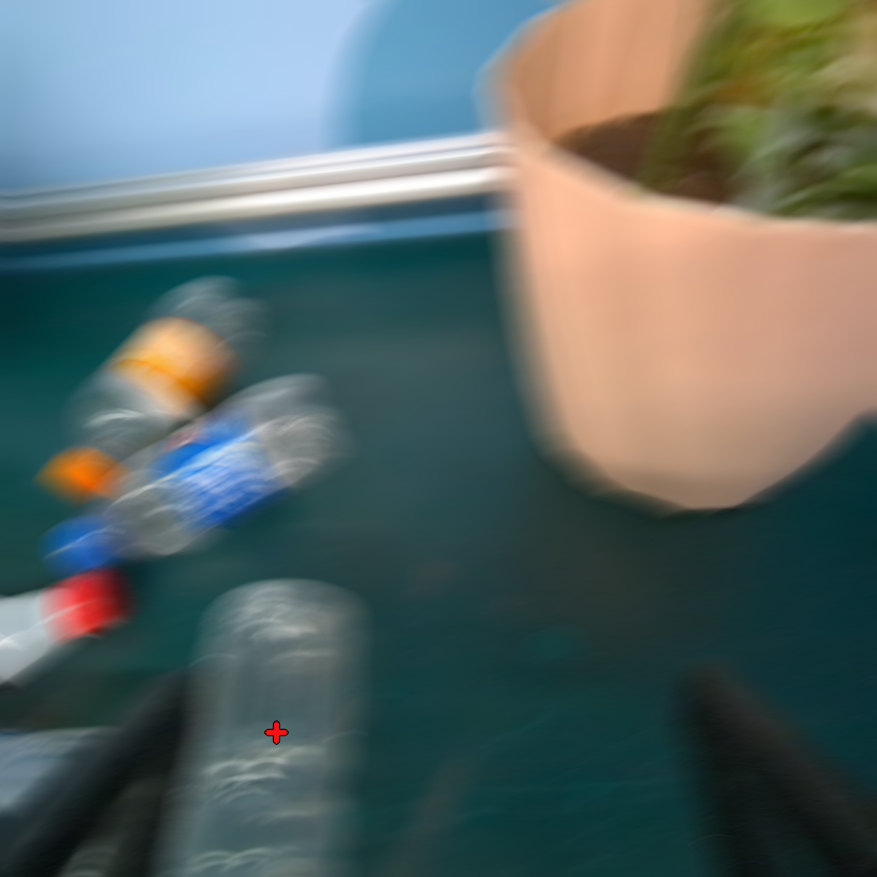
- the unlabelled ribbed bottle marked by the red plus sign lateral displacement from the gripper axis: 0.05 m left
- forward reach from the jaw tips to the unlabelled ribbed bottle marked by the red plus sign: 0.06 m
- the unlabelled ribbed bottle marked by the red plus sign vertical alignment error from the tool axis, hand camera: 0.10 m down
